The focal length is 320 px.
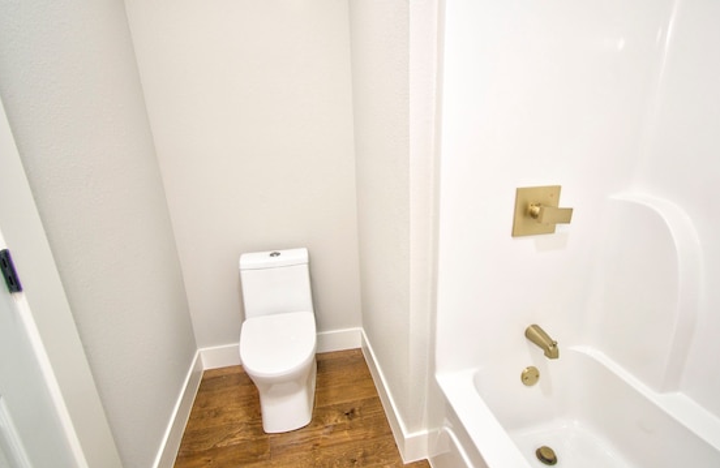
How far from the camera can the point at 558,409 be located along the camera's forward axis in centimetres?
117

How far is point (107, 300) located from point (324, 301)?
107 centimetres

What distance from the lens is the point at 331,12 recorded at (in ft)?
4.93

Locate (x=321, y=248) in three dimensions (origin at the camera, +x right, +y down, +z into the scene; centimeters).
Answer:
(-21, 8, 180)

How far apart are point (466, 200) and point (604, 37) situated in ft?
1.96

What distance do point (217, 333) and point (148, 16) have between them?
1.55m

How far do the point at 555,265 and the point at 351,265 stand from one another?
1.08 m

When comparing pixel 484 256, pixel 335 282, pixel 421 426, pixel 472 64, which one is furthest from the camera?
pixel 335 282

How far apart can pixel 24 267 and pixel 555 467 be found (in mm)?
1601

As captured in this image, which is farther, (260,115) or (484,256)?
(260,115)

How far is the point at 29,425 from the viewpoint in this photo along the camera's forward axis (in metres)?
0.68

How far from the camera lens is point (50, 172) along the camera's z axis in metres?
0.82

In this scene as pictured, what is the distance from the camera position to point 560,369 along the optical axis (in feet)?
3.78

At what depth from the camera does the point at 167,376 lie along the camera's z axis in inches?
53.9

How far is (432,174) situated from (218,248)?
126 centimetres

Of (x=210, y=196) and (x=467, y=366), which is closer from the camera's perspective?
(x=467, y=366)

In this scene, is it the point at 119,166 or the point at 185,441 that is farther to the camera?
the point at 185,441

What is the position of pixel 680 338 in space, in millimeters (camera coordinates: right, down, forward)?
(939, 306, 878)

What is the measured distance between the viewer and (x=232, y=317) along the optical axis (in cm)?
182

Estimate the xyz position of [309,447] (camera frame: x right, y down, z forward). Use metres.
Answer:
(-0.21, 0.90, 1.33)

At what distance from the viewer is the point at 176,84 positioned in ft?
4.86

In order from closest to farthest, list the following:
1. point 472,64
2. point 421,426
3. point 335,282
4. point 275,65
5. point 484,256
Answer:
1. point 472,64
2. point 484,256
3. point 421,426
4. point 275,65
5. point 335,282

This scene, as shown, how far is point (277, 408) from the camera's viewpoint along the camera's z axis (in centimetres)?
139
